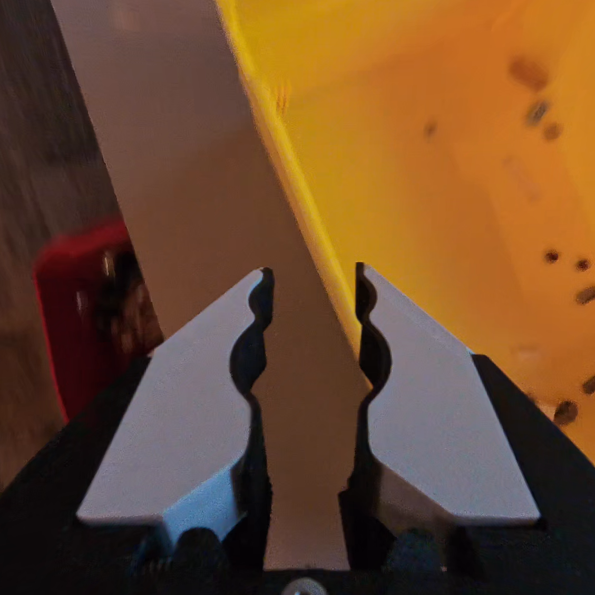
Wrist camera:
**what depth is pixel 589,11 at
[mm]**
about 232 mm

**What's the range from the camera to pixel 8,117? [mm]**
about 896 mm

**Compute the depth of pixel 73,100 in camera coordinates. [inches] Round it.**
about 36 in

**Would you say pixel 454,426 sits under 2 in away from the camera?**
no

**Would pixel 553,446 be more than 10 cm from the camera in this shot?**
no

